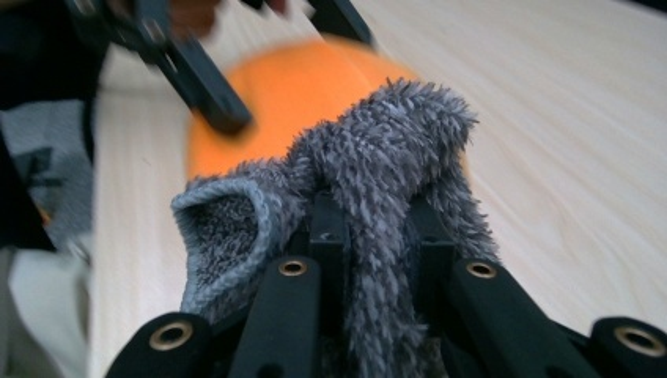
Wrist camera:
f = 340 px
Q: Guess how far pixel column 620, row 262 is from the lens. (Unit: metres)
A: 0.178
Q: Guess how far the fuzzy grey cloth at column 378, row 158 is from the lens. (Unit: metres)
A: 0.082
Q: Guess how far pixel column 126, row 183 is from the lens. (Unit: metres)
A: 0.219
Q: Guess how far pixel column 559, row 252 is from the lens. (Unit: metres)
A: 0.183
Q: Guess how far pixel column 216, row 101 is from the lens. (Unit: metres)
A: 0.125
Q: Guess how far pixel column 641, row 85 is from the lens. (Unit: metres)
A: 0.294
